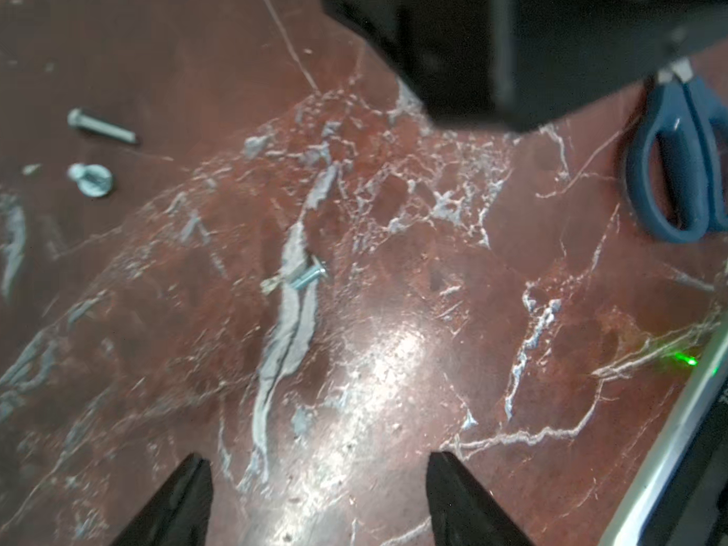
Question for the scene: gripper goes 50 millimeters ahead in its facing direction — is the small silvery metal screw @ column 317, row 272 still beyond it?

Yes.

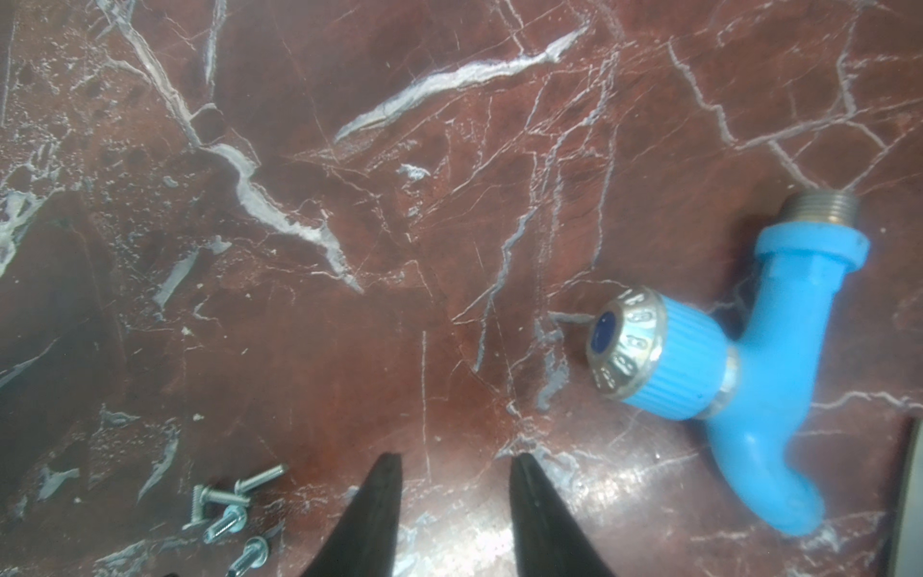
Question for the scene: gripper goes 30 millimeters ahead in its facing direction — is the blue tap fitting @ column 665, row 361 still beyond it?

No.

